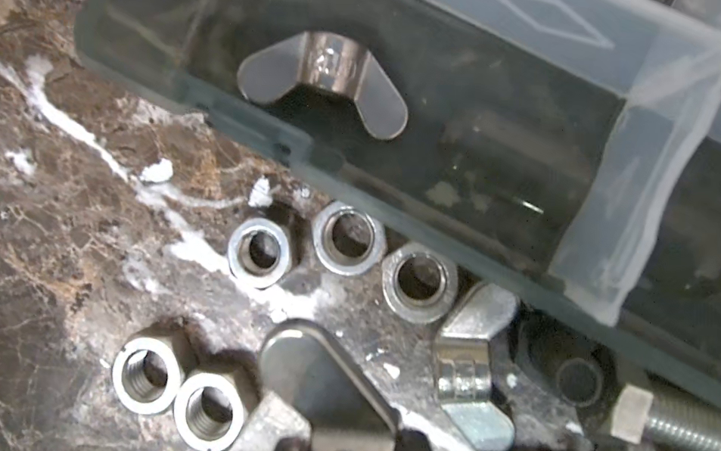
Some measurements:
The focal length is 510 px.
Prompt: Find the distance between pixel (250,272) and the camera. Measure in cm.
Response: 17.0

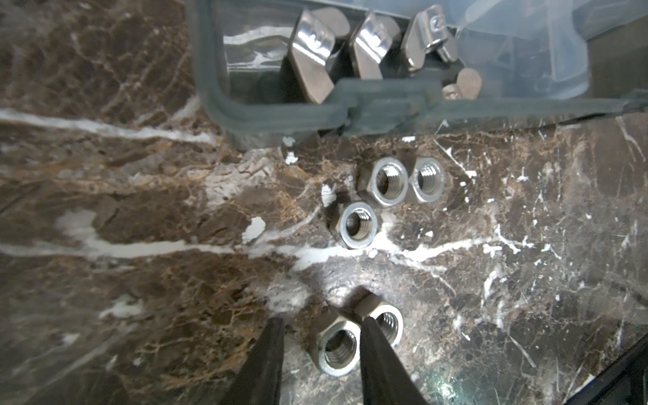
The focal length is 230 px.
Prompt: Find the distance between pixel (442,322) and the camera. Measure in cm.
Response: 14.5

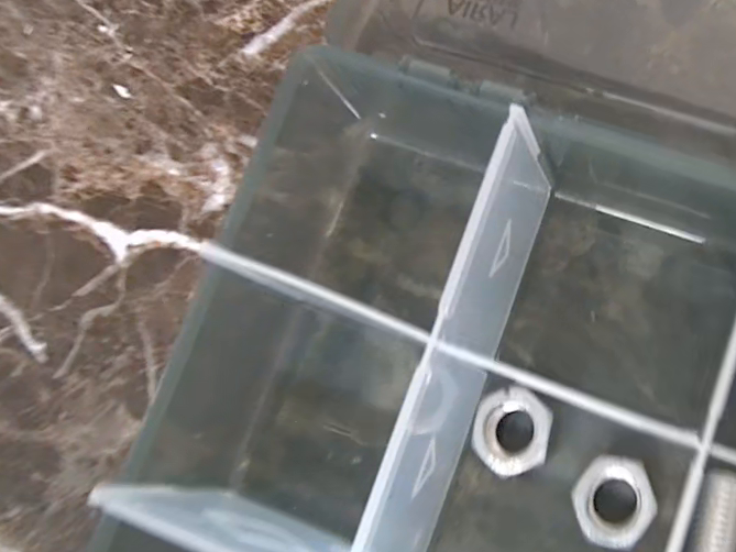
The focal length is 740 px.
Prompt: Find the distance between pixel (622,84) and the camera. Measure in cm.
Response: 24.7

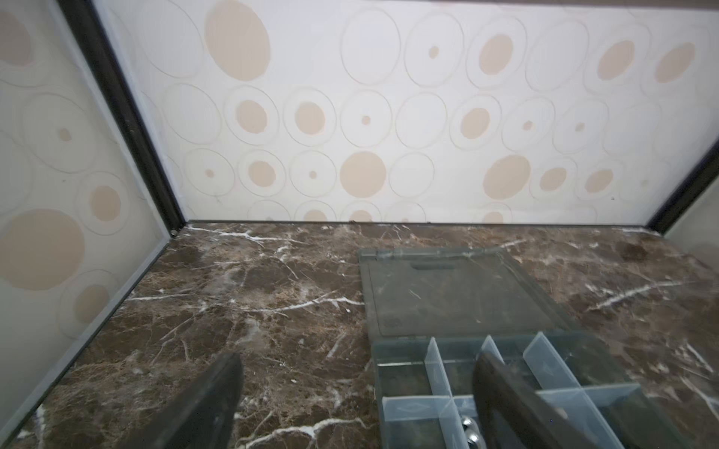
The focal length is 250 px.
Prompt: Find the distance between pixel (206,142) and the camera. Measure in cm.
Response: 51.6

